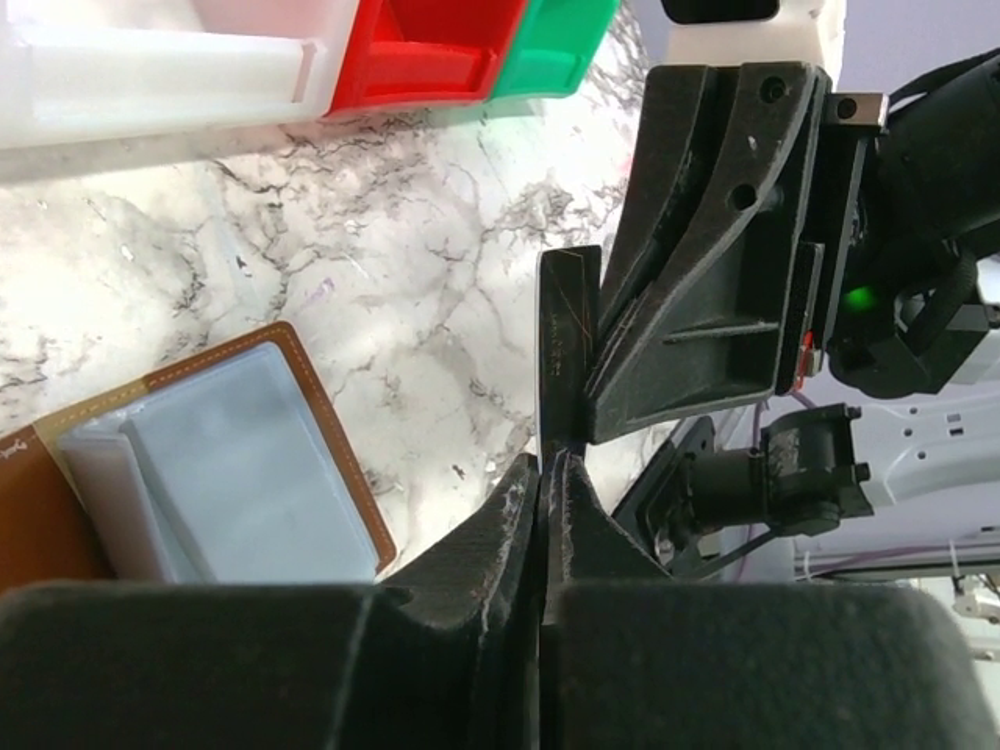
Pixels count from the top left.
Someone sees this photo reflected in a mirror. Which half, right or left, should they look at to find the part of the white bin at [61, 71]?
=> right
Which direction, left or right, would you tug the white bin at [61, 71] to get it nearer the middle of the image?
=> right
